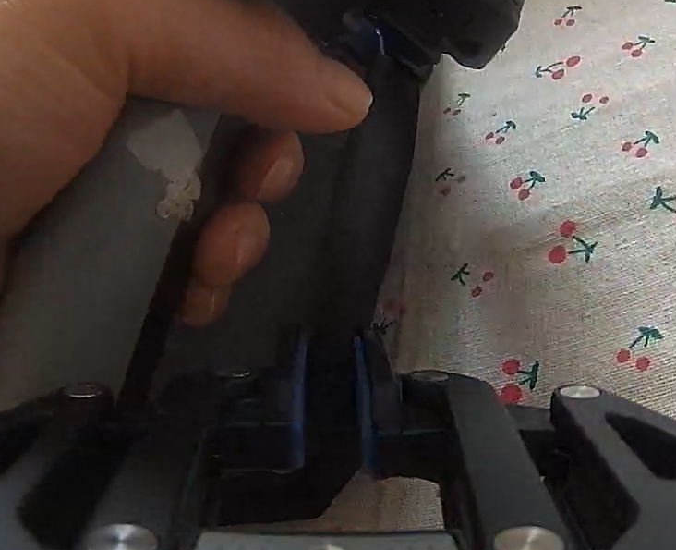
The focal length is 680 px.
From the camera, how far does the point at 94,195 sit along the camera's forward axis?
10.8 cm

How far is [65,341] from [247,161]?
5.7 cm

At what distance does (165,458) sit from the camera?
75 mm

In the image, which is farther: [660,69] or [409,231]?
[409,231]

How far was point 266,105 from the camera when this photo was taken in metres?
0.116

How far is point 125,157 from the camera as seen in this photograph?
4.30 inches

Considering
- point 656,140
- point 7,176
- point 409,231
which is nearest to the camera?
point 7,176

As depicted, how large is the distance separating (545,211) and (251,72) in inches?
5.13

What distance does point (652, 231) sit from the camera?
0.184m

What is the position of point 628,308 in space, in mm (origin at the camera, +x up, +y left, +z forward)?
(-11, -81, 181)

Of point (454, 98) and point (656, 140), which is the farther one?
point (454, 98)

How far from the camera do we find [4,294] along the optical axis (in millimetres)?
109

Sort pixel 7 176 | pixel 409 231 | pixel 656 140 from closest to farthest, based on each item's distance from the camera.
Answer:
1. pixel 7 176
2. pixel 656 140
3. pixel 409 231

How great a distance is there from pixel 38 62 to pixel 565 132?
6.99 inches

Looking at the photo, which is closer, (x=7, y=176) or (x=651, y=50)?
(x=7, y=176)

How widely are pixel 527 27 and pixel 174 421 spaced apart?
0.767 ft

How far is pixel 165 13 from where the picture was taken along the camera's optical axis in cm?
9.8

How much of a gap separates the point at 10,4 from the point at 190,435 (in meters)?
0.065

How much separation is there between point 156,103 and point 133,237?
0.076 ft

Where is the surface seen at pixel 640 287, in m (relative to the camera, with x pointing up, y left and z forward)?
(-0.005, -0.085, 0.181)

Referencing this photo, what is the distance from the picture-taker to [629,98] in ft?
0.684

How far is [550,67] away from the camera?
23.9cm

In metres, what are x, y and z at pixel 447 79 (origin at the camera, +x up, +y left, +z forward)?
(0.080, -0.046, 0.275)
